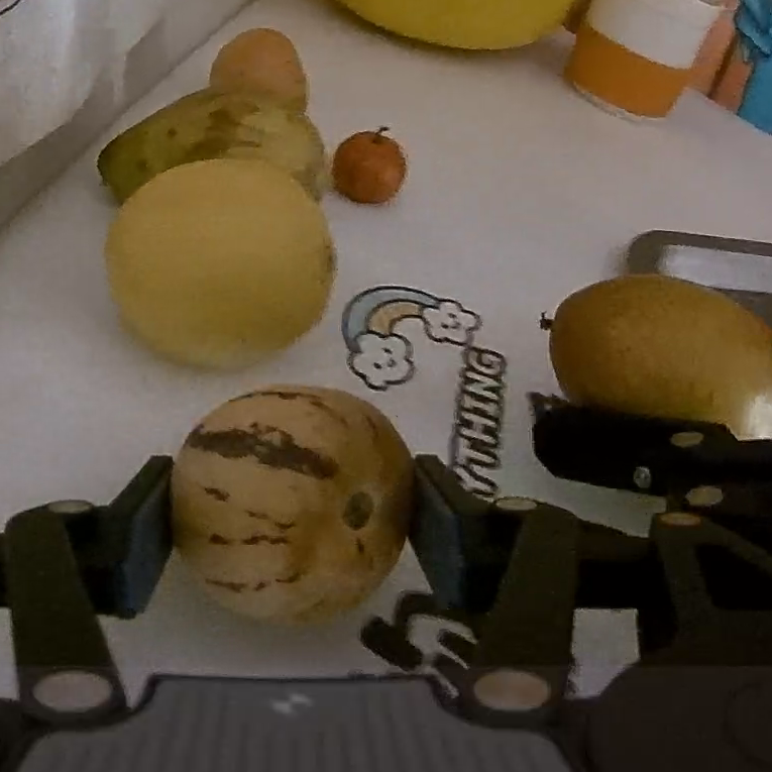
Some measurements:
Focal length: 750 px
<question>What is the depth value of the brownish round fruit near (366,173)?</question>
<answer>Its depth is about 11.2 inches.</answer>
<question>Edge to edge, how wide is the round yellow melon near (221,254)?</question>
<answer>The round yellow melon near (221,254): about 2.3 inches.</answer>
<question>What's the depth to the round yellow melon near (221,254)?</question>
<answer>Estimated at 7.2 inches.</answer>
<question>Could you tell me how far apart the brownish round fruit near (366,173) and the round yellow melon near (221,254) really are?</question>
<answer>About 4.7 inches apart.</answer>
